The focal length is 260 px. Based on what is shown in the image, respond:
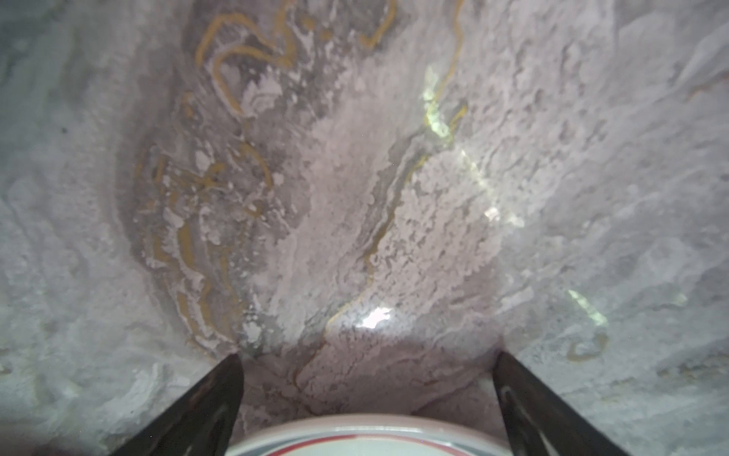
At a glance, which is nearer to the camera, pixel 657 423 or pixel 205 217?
pixel 205 217

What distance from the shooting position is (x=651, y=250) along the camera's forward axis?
7.8 centimetres

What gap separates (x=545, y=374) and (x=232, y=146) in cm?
13.1

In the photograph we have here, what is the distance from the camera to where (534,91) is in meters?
0.06

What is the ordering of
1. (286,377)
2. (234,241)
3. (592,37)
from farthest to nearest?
(286,377) > (234,241) > (592,37)

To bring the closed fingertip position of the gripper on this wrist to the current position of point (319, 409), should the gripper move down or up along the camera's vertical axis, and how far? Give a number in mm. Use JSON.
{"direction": "down", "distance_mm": 22}

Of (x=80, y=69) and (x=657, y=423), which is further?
(x=657, y=423)

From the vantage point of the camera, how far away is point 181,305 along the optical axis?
0.289 ft

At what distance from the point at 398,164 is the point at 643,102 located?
62 millimetres

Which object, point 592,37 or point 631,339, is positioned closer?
point 592,37

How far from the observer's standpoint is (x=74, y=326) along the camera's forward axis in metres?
0.09

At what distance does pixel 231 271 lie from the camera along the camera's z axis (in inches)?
3.26

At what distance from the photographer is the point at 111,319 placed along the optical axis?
91 millimetres

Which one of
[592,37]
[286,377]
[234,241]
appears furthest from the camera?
[286,377]

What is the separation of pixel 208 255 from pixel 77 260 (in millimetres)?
43

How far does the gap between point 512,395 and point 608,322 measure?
0.136ft

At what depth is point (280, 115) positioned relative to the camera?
0.216 feet

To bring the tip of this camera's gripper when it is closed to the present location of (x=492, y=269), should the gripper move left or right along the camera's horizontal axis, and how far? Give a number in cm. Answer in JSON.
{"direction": "right", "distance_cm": 4.1}

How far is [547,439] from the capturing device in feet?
0.22

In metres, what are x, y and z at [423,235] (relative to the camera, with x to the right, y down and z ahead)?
(0.017, 0.004, 0.077)

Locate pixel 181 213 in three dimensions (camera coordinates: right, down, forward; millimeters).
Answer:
(-55, -2, 76)

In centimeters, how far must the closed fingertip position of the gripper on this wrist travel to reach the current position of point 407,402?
2.8

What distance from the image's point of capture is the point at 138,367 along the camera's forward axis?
99 millimetres

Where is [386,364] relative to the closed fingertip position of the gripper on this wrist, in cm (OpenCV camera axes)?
(0.9, 0.0, 0.3)

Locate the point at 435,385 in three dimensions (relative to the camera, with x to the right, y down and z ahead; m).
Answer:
(0.027, 0.060, 0.100)

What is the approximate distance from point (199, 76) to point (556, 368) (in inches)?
5.71
